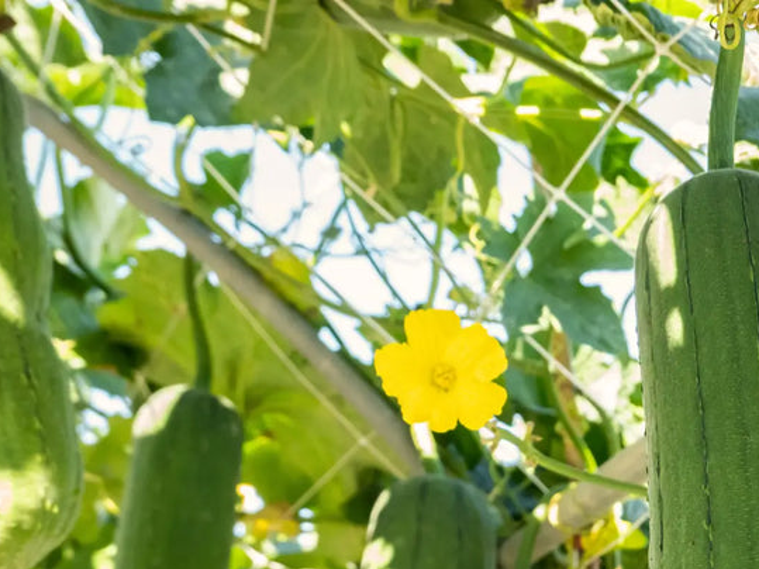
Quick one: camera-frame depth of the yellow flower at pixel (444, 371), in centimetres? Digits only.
114.9
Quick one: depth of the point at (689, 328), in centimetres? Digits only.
96.9
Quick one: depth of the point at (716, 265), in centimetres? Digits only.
98.1
